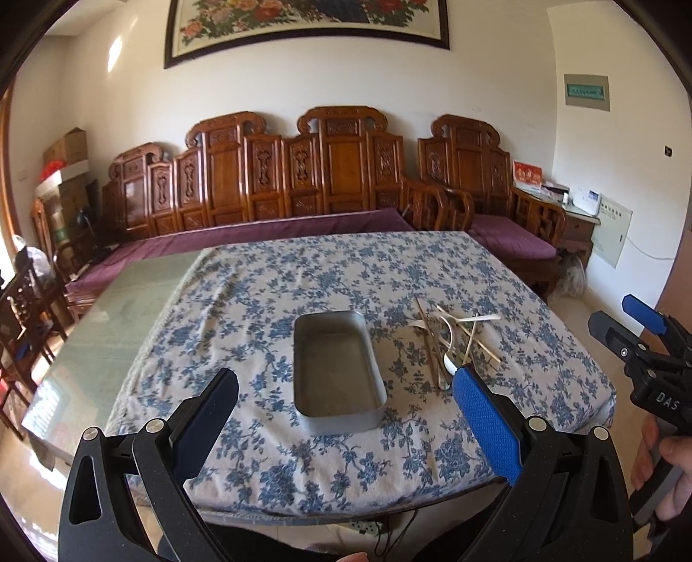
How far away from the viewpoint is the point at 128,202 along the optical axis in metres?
1.297

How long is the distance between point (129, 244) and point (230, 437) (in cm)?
172.0

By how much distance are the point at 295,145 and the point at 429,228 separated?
89.1 cm

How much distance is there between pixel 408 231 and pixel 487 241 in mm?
386

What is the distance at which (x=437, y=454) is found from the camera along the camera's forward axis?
0.299 m

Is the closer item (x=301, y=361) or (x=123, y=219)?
(x=301, y=361)

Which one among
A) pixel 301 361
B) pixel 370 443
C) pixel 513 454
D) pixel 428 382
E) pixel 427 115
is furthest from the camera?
pixel 427 115

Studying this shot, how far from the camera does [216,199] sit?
1.391 meters

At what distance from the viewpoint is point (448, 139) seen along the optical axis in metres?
1.376

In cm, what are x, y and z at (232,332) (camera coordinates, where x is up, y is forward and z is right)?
(-7.9, 50.9, -23.1)

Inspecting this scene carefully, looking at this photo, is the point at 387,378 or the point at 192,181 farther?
the point at 192,181

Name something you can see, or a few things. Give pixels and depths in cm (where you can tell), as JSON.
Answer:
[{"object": "blue floral tablecloth", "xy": [303, 285], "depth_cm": 65.0}, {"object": "grey metal tin", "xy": [337, 372], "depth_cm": 42.8}, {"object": "glass-topped table", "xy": [108, 320]}]

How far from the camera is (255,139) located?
1.291 meters

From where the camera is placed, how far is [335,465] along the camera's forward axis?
0.967 feet

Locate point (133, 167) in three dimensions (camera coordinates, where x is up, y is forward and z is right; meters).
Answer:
(0.854, 1.214, -1.430)

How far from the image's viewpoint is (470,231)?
1173 mm

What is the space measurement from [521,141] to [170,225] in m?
2.511

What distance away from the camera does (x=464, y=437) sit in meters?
0.315
